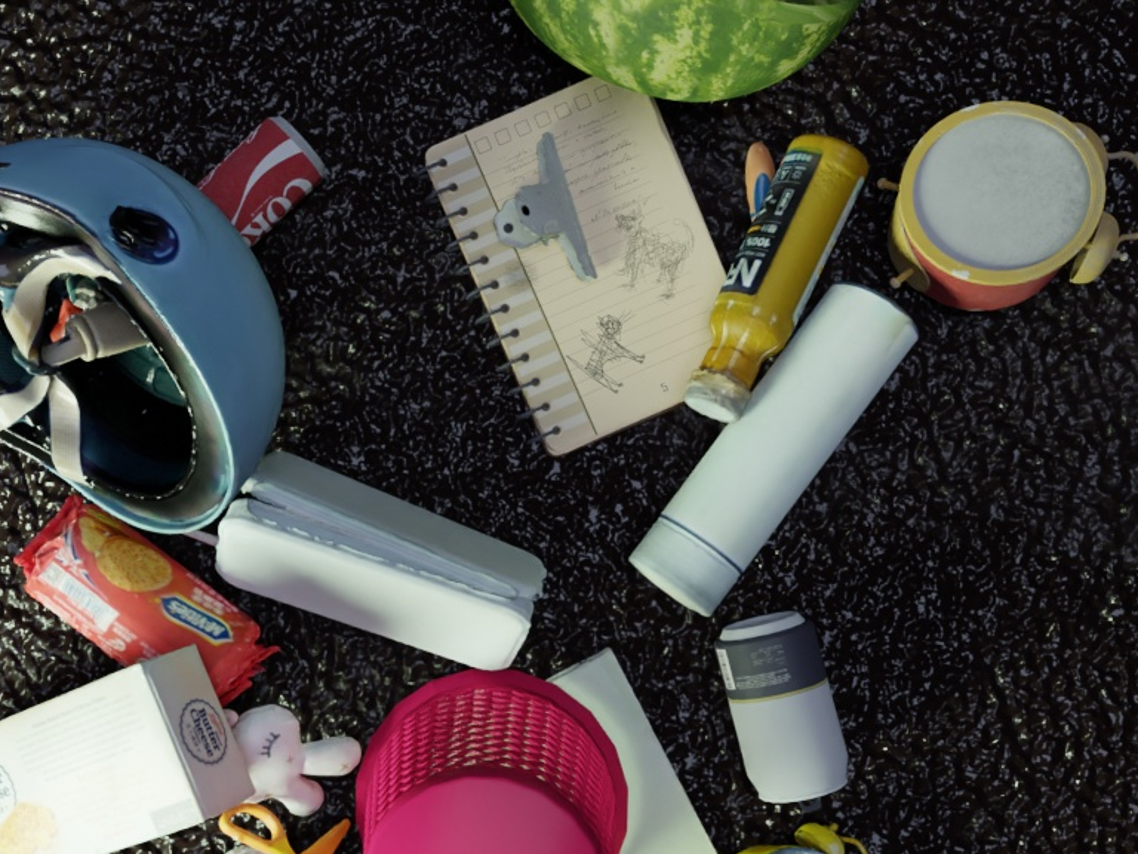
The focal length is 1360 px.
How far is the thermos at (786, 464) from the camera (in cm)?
88.7
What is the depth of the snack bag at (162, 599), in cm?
90.4
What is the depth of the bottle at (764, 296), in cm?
87.4
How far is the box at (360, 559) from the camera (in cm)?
88.8
